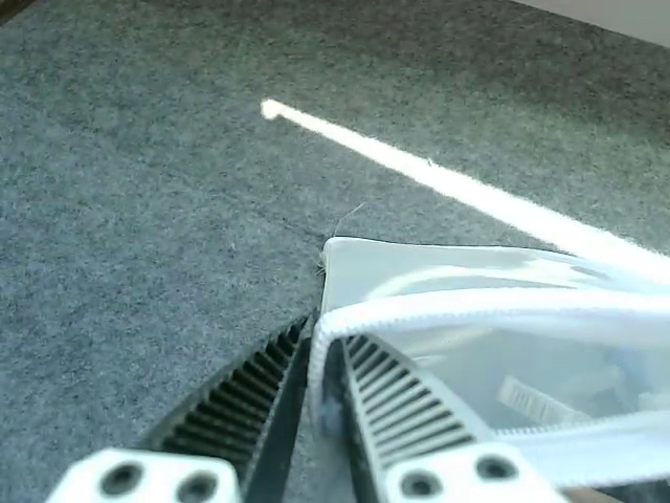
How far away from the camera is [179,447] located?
0.273 feet

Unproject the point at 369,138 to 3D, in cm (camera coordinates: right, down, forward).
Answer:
(2.6, -8.5, 35.7)

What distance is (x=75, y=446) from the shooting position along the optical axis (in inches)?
10.38

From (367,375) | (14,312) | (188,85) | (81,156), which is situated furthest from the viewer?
(188,85)

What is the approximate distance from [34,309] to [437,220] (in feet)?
0.881

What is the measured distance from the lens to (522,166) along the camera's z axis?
34.3cm

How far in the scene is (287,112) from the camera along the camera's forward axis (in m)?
0.371

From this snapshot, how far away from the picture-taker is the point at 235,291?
0.303m

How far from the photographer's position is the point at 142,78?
392 mm

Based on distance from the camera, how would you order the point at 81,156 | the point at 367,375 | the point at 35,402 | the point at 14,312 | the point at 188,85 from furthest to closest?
the point at 188,85
the point at 81,156
the point at 14,312
the point at 35,402
the point at 367,375

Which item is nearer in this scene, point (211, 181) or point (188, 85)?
point (211, 181)

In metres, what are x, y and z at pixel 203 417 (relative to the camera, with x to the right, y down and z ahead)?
(-0.025, 0.032, 0.092)

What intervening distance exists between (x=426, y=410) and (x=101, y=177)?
0.329m

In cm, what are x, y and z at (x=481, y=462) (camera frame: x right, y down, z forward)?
(2.3, 3.3, 7.5)

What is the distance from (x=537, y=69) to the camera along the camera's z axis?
15.18 inches

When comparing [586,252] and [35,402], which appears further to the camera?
[586,252]

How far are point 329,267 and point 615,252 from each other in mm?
187

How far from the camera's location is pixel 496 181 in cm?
33.7

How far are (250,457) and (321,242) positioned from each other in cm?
23.8

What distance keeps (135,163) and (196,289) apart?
0.117m

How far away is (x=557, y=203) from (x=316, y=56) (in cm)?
22.5

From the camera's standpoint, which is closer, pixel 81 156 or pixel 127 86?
pixel 81 156

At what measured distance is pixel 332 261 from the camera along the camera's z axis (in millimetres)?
309
